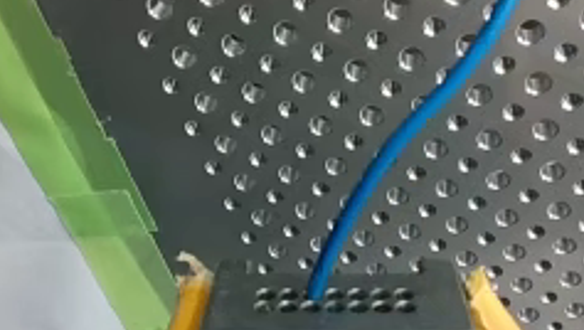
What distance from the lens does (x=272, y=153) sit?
29.7 cm

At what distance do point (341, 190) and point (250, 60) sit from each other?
0.224 feet

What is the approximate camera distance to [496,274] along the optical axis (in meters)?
0.32

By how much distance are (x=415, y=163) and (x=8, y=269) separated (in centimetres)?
21.4

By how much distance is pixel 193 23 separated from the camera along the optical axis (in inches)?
10.58

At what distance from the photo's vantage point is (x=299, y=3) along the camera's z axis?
257 millimetres

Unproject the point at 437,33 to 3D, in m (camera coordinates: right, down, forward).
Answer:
(0.050, -0.045, 0.254)

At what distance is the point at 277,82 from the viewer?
276 millimetres

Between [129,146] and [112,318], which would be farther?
[112,318]

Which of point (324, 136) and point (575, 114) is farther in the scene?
point (324, 136)

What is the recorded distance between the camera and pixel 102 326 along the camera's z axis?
38.7cm

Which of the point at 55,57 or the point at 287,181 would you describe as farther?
the point at 287,181

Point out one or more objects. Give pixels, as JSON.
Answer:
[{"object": "blue cable", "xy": [449, 92]}]

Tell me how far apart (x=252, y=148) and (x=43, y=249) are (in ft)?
0.42

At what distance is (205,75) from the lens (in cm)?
27.9

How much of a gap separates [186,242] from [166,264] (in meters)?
0.02

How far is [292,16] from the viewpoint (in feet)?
0.85

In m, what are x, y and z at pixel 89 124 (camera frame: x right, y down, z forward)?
(-0.081, -0.016, 0.303)
